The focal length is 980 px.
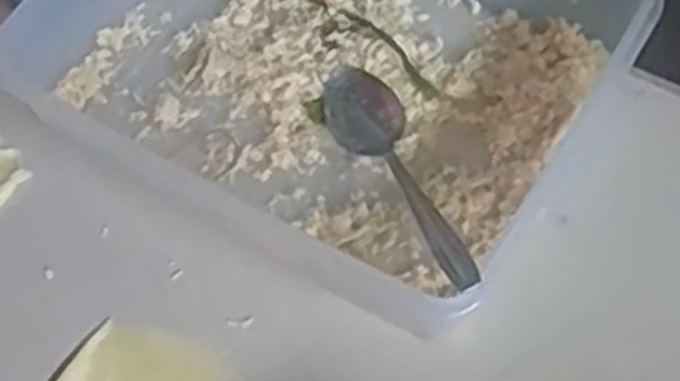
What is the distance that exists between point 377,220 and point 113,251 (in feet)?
0.434

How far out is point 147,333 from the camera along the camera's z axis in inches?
18.00

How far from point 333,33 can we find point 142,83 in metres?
0.107

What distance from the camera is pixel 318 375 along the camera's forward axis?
1.425 feet

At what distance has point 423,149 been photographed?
48.6 cm

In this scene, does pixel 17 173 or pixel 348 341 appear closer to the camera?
pixel 348 341

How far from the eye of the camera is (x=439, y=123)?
0.491m

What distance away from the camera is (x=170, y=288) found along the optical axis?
18.37 inches

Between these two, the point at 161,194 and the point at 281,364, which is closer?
the point at 281,364

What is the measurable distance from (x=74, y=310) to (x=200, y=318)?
6.3 cm

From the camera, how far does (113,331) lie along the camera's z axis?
45.9 cm

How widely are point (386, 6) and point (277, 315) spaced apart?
182mm

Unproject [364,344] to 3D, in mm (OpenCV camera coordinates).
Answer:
(10, 67, 435)

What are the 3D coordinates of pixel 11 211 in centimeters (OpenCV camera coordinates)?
(-17.1, 1.2, 49.7)

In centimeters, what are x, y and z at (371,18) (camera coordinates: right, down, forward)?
(1.7, -9.2, 52.4)

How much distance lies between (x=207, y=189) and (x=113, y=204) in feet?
0.166

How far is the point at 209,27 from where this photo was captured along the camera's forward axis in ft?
1.752

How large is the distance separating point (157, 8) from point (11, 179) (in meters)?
0.132

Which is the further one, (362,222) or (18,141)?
(18,141)

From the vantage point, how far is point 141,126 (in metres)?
0.510

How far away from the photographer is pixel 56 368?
450mm
